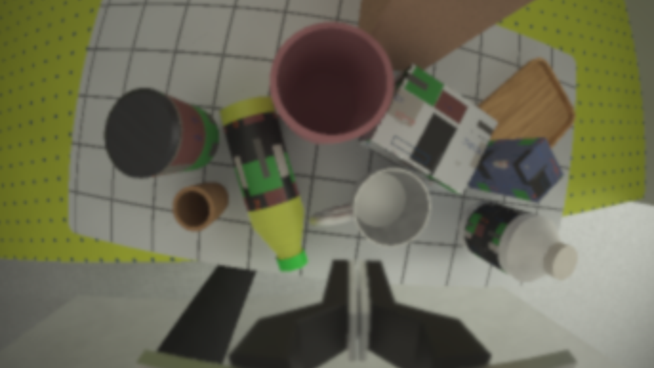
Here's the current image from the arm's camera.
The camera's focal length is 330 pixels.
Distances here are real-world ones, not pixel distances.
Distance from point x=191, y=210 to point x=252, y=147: 9.0 centimetres
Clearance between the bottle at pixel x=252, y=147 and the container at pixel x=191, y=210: 1.9 centimetres
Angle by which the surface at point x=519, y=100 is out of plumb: 90 deg
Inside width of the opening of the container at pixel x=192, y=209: 3.2 centimetres
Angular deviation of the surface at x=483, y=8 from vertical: 0 deg
